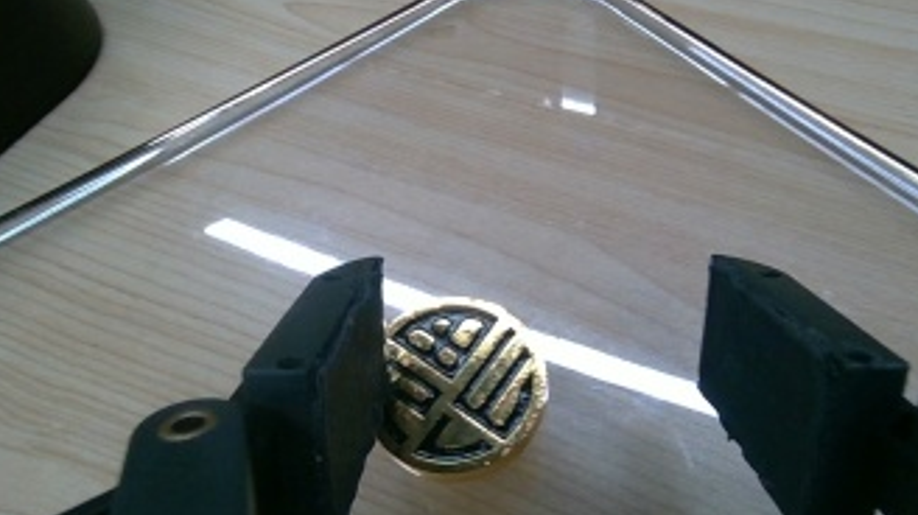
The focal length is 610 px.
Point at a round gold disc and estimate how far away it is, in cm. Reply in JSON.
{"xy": [468, 376], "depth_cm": 9.5}
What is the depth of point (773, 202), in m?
0.159
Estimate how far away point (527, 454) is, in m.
0.129
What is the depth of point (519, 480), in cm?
12.6
